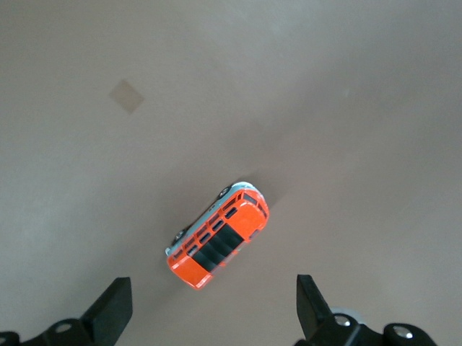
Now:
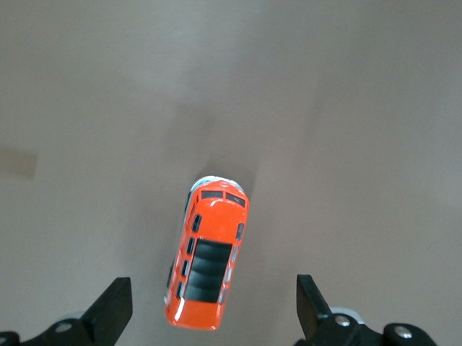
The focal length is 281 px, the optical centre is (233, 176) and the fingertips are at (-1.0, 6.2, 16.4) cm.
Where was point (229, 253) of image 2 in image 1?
[238, 244]
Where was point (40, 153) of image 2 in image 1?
[147, 99]
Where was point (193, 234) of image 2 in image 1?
[223, 218]
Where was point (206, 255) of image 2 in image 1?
[223, 237]
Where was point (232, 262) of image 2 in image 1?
[237, 250]
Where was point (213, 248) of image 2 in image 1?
[231, 235]
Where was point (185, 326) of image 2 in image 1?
[177, 275]
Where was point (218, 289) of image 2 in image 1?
[216, 263]
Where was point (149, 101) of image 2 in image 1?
[239, 109]
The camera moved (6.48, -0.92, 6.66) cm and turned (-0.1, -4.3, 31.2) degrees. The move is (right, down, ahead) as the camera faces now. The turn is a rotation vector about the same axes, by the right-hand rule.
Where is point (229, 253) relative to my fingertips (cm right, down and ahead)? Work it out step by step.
Same point in image 1: (238, 244)
Lens distortion: small
Without the rotation = (238, 244) rotated by (0.1, 4.3, -31.2) degrees = (293, 226)
Shift in x = 293 - 229 = 64 px
Pixels from centre = 293 - 233 = 60 px
Depth = (focal length * move right - pixels from centre * move ahead) / shift = (281 * 6.48 - 60 * 6.66) / 64 = (1820.88 - 399.6) / 64 = 1421.28 / 64 = 22.2 cm
Right of the camera = (x - centre x) * depth / focal length = (229 - 233) * 22.2 / 281 = -0.3 cm
Down from the camera = (y - centre y) * depth / focal length = (253 - 176) * 22.2 / 281 = 6.1 cm
From the fingertips = (right, down, depth) - fingertips = (-0.3, 6.1, 22.2) - (-1.0, 6.2, 16.4) = (0.7, -0.1, 5.8) cm
Would closing now pinch that exact spot? no
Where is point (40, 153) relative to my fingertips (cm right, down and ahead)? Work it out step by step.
Same point in image 1: (147, 99)
Lens distortion: small
Without the rotation = (147, 99) rotated by (0.1, 4.3, -31.2) degrees = (142, 149)
Shift in x = 142 - 40 = 102 px
Pixels from centre = 142 - 233 = -91 px
Depth = (focal length * move right - pixels from centre * move ahead) / shift = (281 * 6.48 - (-91) * 6.66) / 102 = (1820.88 - (-606.06)) / 102 = 2426.94 / 102 = 23.8 cm
Right of the camera ≈ -16.5 cm
Down from the camera ≈ -1.9 cm
From the fingertips = (right, down, depth) - fingertips = (-16.5, -1.9, 23.8) - (-1.0, 6.2, 16.4) = (-15.5, -8.1, 7.4) cm
Would closing now pinch that exact spot? no
